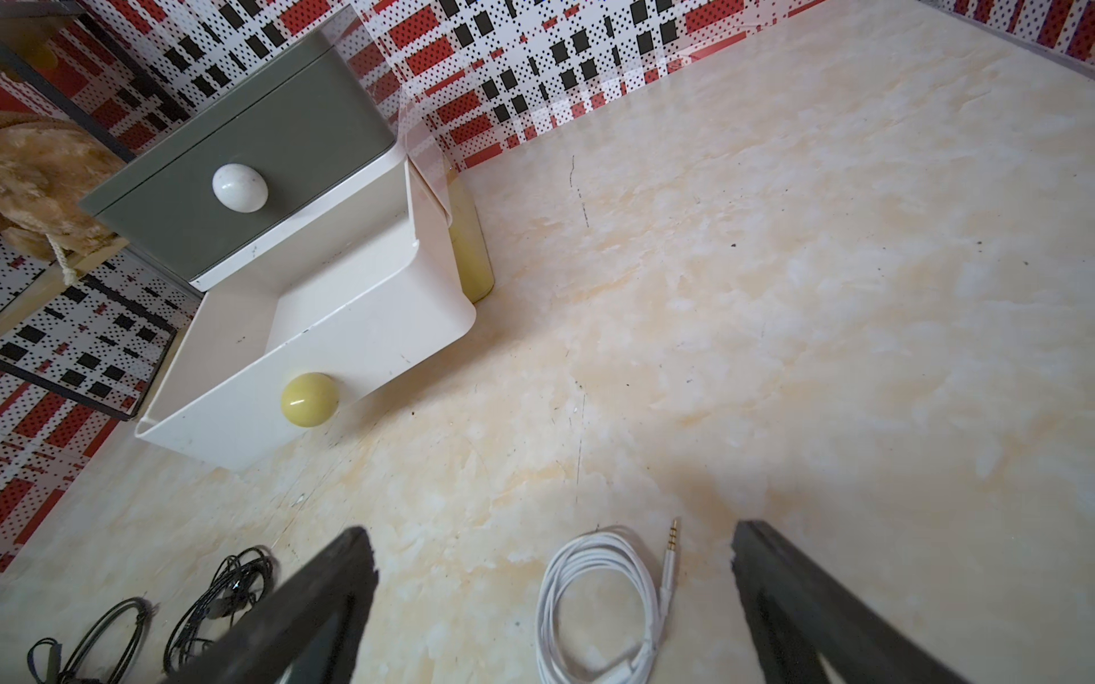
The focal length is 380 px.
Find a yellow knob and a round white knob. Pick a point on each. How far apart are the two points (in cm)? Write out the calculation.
Yellow knob: at (309, 397), depth ≈ 21.4 cm
Round white knob: at (241, 191), depth ≈ 24.9 cm
Gap across the image ≈ 13.8 cm
Depth gap = 24.9 − 21.4 = 3.5 cm
Distance = √(gap across the image² + depth gap²) = √(13.8² + 3.5²) = 14.2 cm
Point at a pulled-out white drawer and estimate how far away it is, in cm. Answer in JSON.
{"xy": [344, 329], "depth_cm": 21.4}
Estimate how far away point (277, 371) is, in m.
0.219
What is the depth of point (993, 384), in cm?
18.1
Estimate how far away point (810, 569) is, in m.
0.079
